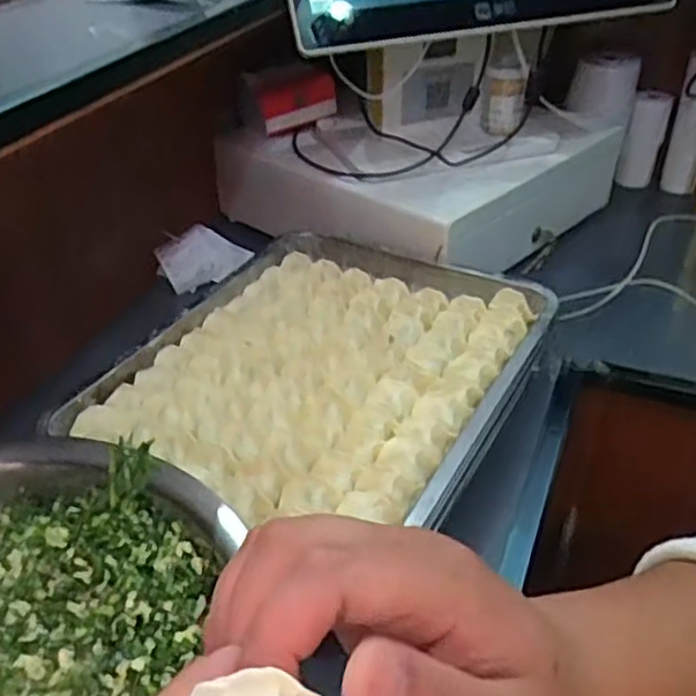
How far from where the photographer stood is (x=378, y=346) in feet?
2.10

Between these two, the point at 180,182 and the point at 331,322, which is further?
the point at 180,182

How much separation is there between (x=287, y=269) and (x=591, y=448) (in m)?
0.35

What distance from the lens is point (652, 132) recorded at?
998 millimetres

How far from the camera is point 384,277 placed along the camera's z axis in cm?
74.7

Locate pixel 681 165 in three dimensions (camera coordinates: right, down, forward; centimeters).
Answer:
(42.5, -23.1, 99.3)

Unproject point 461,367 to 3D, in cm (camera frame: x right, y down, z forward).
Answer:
(9.1, 1.7, 61.0)

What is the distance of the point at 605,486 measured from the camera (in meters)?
0.76

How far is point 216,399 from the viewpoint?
0.58 metres

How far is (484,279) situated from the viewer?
706 mm

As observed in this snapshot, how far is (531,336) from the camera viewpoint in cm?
63.6

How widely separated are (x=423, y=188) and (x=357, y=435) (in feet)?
1.08

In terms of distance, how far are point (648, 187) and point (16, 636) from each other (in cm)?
96.0

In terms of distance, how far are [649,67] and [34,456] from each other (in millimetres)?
888

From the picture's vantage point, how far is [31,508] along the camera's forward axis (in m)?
0.48

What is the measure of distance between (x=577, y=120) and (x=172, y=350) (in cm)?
55.0

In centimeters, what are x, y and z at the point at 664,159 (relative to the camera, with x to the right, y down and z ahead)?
(41.4, -24.6, 102.0)

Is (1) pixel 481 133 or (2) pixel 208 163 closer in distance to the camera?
(1) pixel 481 133

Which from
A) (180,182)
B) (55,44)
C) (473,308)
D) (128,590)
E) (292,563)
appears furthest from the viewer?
(180,182)

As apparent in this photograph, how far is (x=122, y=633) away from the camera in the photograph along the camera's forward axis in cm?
38.5

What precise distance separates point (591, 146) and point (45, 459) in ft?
2.33

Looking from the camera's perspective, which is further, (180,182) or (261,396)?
(180,182)

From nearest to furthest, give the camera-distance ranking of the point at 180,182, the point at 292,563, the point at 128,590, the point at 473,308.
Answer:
the point at 292,563, the point at 128,590, the point at 473,308, the point at 180,182
